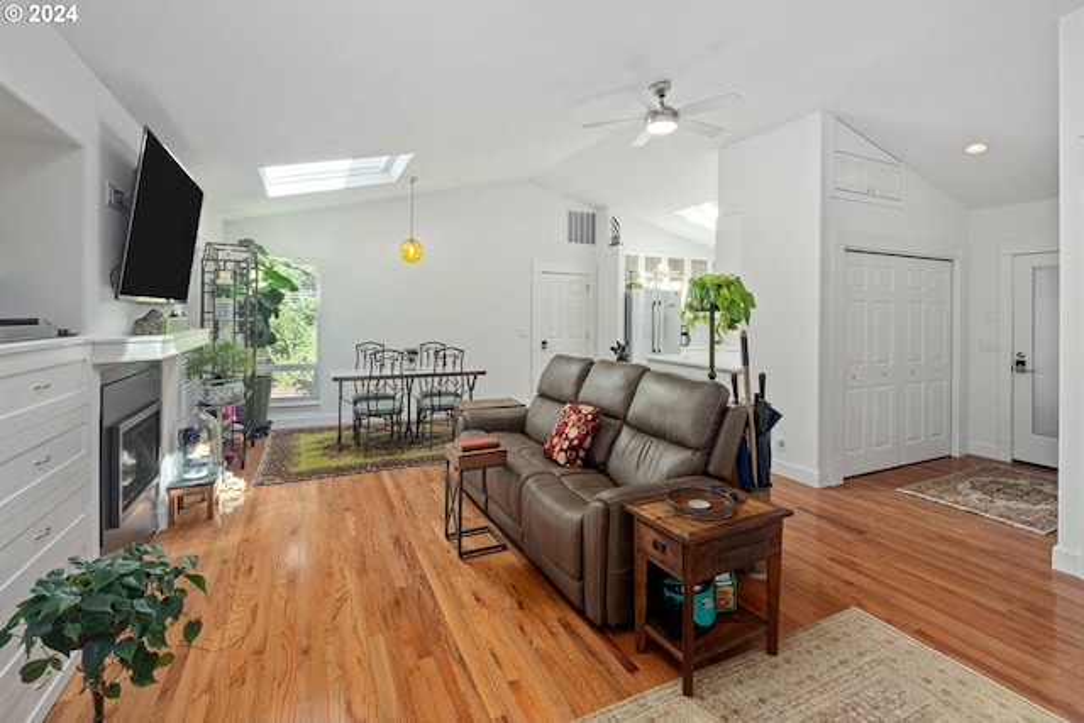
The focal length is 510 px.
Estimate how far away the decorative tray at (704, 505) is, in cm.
207.4
